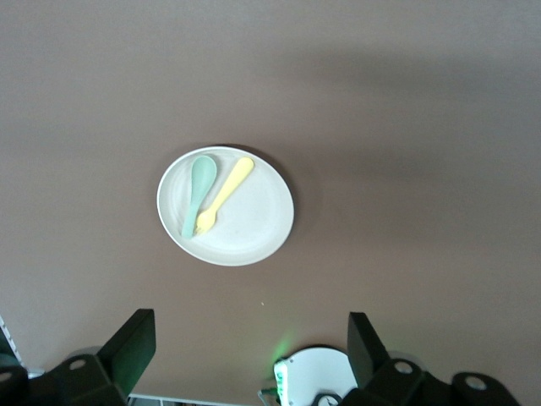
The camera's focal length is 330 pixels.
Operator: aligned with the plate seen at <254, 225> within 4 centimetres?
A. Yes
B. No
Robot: A
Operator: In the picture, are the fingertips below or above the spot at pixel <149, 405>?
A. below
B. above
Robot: B
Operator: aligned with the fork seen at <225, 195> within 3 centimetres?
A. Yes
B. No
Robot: B
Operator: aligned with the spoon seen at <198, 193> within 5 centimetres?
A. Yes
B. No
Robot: B
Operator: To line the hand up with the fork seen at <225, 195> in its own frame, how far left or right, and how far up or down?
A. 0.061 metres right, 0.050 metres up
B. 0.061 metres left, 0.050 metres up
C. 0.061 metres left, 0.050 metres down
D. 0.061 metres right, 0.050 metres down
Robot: B
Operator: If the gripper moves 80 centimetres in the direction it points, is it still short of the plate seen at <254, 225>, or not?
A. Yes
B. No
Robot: B
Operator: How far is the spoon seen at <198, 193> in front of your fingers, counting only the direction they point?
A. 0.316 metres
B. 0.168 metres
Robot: A
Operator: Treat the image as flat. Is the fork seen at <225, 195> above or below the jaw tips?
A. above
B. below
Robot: A
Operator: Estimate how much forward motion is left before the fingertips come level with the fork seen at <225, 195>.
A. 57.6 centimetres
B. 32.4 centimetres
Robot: B
